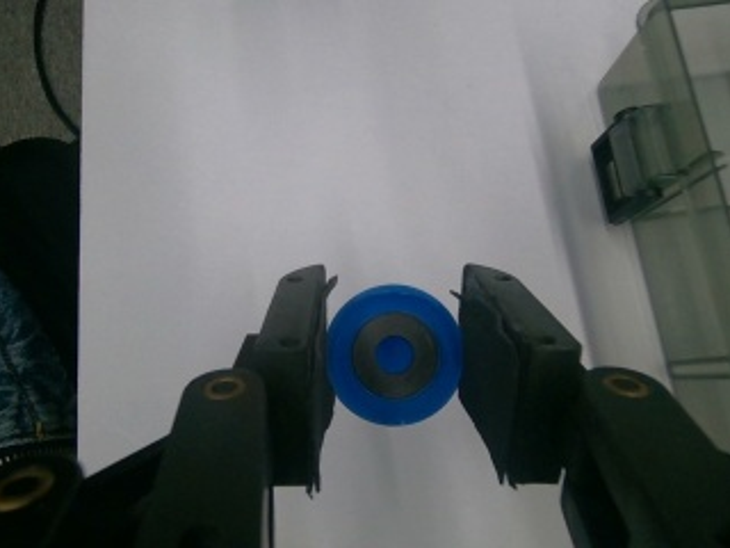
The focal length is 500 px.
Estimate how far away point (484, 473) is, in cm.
14.2
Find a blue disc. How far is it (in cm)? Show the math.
Location: (393, 329)
Edges: (394, 286), (394, 423)
Size in the image = 423 - 286 = 137 px
True size ≈ 2.4 cm
Depth = focal length * true size / size in the image = 500 * 2.4 / 137 = 8.8 cm
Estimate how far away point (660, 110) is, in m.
0.127
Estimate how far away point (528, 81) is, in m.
0.168
